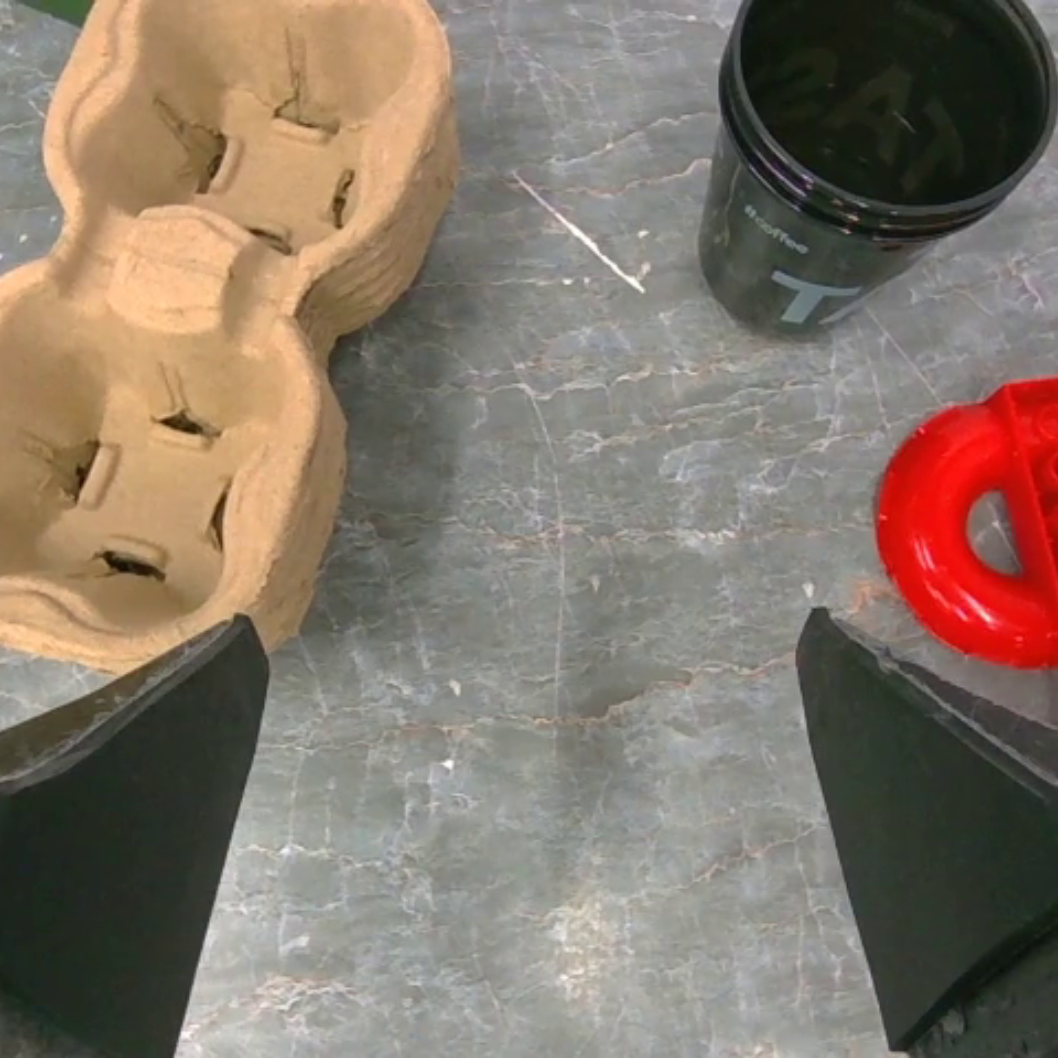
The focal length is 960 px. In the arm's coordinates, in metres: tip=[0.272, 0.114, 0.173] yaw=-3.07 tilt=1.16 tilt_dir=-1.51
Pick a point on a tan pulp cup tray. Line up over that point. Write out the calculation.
Tan pulp cup tray: at (159, 331)
Spot straight below the gripper: (514, 723)
Offset right in the image: about -0.097 m
Offset up in the image: about 0.096 m
Image right, in the arm's axes = (cos(yaw), sin(yaw)) = (cos(-3.07), sin(-3.07)) = (-0.997, -0.072)
Image up, in the arm's axes = (-sin(yaw), cos(yaw)) = (0.072, -0.997)
Move = offset right * image right + offset up * image up = -0.097 * (-0.997, -0.072) + 0.096 * (0.072, -0.997) = (0.104, -0.089) m
New position = tip + move = (0.272, 0.114) + (0.104, -0.089) = (0.376, 0.025) m
Length of the move = sqrt(0.104^2 + (-0.089)^2) = 0.137 m
Already lined up (within 0.02 m)? 0.137 >= 0.02, so no
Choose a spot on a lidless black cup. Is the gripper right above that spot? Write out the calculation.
Lidless black cup: at (878, 155)
Spot straight below the gripper: (514, 723)
Offset right in the image: about 0.114 m
Offset up in the image: about 0.176 m
Image right, in the arm's axes = (cos(yaw), sin(yaw)) = (cos(-3.07), sin(-3.07)) = (-0.997, -0.072)
Image up, in the arm's axes = (-sin(yaw), cos(yaw)) = (0.072, -0.997)
Move = offset right * image right + offset up * image up = 0.114 * (-0.997, -0.072) + 0.176 * (0.072, -0.997) = (-0.101, -0.184) m
New position = tip + move = (0.272, 0.114) + (-0.101, -0.184) = (0.171, -0.070) m
Length of the move = sqrt((-0.101)^2 + (-0.184)^2) = 0.210 m
Lined up (within 0.02 m)? 0.210 >= 0.02, so no
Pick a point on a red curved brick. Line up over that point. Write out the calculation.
Red curved brick: at (1021, 519)
Spot straight below the gripper: (514, 723)
Offset right in the image: about 0.171 m
Offset up in the image: about 0.069 m
Image right, in the arm's axes = (cos(yaw), sin(yaw)) = (cos(-3.07), sin(-3.07)) = (-0.997, -0.072)
Image up, in the arm's axes = (-sin(yaw), cos(yaw)) = (0.072, -0.997)
Move = offset right * image right + offset up * image up = 0.171 * (-0.997, -0.072) + 0.069 * (0.072, -0.997) = (-0.166, -0.081) m
New position = tip + move = (0.272, 0.114) + (-0.166, -0.081) = (0.106, 0.033) m
Length of the move = sqrt((-0.166)^2 + (-0.081)^2) = 0.185 m
Already lined up (within 0.02 m)? 0.185 >= 0.02, so no
